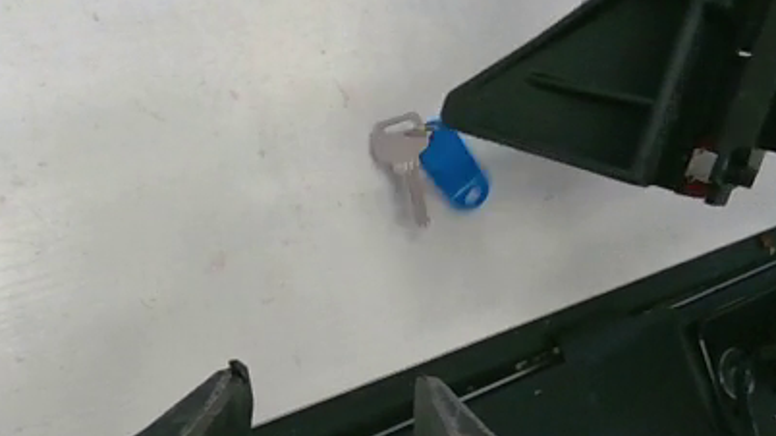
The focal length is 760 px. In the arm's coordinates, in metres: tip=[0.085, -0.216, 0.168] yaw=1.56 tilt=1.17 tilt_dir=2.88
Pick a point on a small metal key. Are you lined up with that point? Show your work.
Small metal key: at (398, 149)
Where the gripper would land if lowered vertically: (136, 423)
Error right in the picture ≈ 0.111 m
Error up in the picture ≈ 0.130 m
Picture right, in the arm's axes = (cos(yaw), sin(yaw)) = (cos(1.56), sin(1.56)) = (0.011, 1.000)
Picture up, in the arm's axes = (-sin(yaw), cos(yaw)) = (-1.000, 0.011)
Move = error right · picture right + error up · picture up = 0.111 · (0.011, 1.000) + 0.130 · (-1.000, 0.011) = (-0.129, 0.112) m
Target = tip + move = (0.085, -0.216) + (-0.129, 0.112) = (-0.044, -0.104) m
Length of the move = √((-0.129)² + 0.112²) = 0.171 m
Lined up (within 0.02 m)? 0.171 ≥ 0.02, so no
